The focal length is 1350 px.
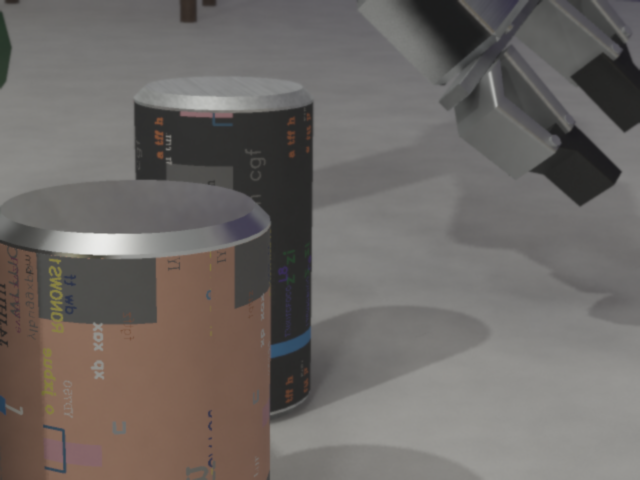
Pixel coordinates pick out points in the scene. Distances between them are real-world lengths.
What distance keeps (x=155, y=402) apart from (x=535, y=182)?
65.4cm

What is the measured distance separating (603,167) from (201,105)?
0.566ft

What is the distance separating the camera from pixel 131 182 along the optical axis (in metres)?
0.381

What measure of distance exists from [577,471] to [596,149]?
0.143 metres

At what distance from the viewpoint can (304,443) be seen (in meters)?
0.481

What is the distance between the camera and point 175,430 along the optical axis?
1.088 ft

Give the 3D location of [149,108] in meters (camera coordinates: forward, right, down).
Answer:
(0.475, -0.060, -0.046)

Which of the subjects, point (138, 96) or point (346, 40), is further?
point (346, 40)

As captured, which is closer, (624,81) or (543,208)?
(624,81)

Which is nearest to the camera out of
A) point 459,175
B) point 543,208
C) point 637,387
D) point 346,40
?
point 637,387

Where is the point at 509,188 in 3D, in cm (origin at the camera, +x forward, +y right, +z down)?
(92.7, 13.1, -3.5)

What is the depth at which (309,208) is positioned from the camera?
49.7cm

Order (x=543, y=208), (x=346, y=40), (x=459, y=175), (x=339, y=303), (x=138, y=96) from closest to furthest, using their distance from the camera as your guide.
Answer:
(x=138, y=96), (x=339, y=303), (x=543, y=208), (x=459, y=175), (x=346, y=40)

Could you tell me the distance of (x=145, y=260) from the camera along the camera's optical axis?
319mm

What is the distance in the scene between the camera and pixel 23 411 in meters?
0.336

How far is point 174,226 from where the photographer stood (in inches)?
12.96

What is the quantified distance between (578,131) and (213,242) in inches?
9.99

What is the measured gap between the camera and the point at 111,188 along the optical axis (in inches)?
14.66

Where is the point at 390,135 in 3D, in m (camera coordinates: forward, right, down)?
(1.137, 0.060, -0.088)

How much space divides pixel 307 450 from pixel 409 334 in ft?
0.466

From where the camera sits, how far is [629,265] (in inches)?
28.70

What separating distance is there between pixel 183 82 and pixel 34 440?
201 mm

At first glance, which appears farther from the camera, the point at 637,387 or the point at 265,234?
the point at 637,387
